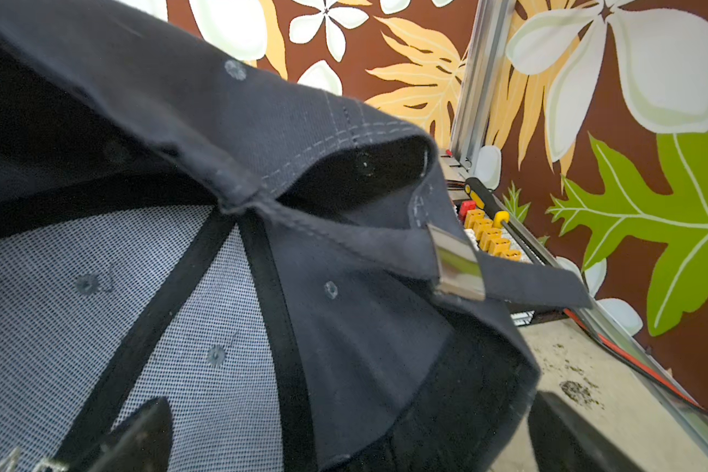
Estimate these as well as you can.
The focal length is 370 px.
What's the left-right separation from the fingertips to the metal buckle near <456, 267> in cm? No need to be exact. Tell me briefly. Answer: Probably 3 centimeters right.
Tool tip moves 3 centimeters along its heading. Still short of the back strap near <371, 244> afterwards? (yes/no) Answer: No
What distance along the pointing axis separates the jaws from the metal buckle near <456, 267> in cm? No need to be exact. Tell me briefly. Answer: Estimated 2 centimeters.
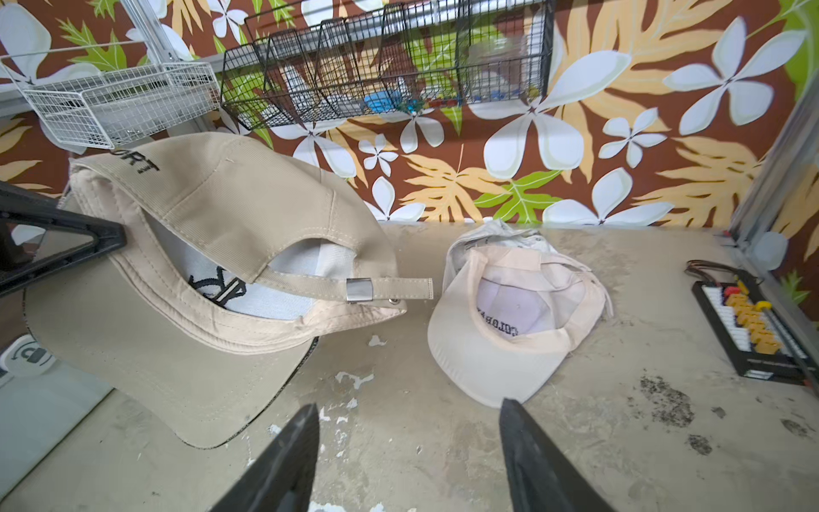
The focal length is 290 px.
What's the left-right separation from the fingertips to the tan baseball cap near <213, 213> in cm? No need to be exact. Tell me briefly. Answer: Probably 14 centimeters left.
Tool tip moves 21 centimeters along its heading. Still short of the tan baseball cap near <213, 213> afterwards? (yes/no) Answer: No
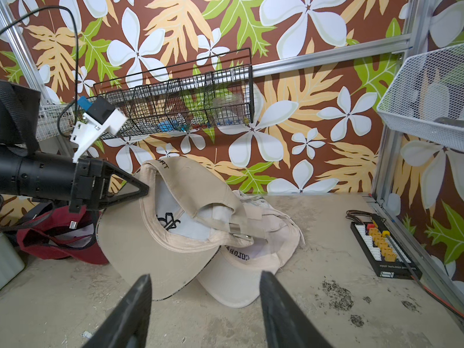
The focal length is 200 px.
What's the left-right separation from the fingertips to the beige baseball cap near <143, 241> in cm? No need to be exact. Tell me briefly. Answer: Probably 10 centimeters left.
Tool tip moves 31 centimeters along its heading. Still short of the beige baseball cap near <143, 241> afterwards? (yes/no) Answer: No
